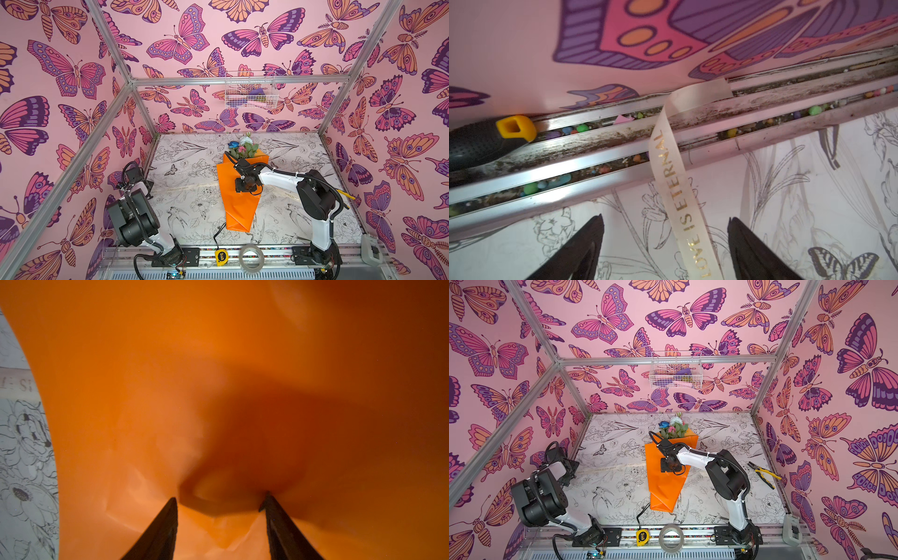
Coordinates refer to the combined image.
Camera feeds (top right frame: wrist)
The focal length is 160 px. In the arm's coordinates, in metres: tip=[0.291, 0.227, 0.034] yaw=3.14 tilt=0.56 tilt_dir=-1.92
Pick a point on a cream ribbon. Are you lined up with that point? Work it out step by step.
Cream ribbon: at (667, 170)
Where the gripper would land: (656, 209)
Offset right in the picture ≈ 0.009 m
Offset up in the picture ≈ 0.028 m
Picture right, in the arm's axes = (cos(yaw), sin(yaw)) = (cos(3.14), sin(3.14)) = (-1.000, 0.002)
Picture up, in the arm's axes = (-sin(yaw), cos(yaw)) = (-0.002, -1.000)
Move = offset right · picture right + offset up · picture up = 0.009 · (-1.000, 0.002) + 0.028 · (-0.002, -1.000) = (-0.009, -0.028) m
Goal = tip + move = (0.291, 0.227) + (-0.009, -0.028) = (0.282, 0.199) m
Length of the move = √((-0.009)² + (-0.028)²) = 0.029 m
Lined up (within 0.02 m)? 0.029 ≥ 0.02, so no
